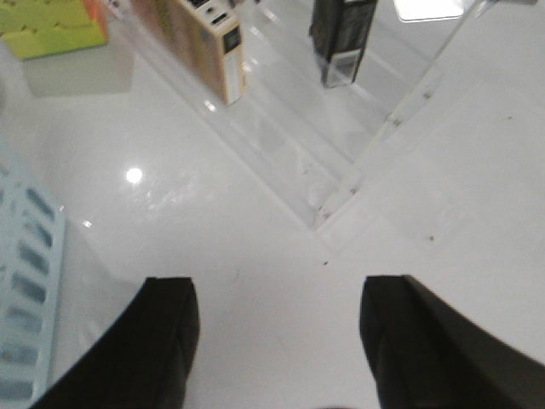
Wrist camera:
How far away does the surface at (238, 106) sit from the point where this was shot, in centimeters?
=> 39.3
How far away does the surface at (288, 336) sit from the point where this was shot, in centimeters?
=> 31.1
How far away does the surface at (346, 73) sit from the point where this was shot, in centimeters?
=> 29.4
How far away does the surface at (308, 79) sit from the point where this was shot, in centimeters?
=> 40.7
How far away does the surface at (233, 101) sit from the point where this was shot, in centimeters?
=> 38.8
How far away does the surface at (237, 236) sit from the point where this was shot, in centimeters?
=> 34.1
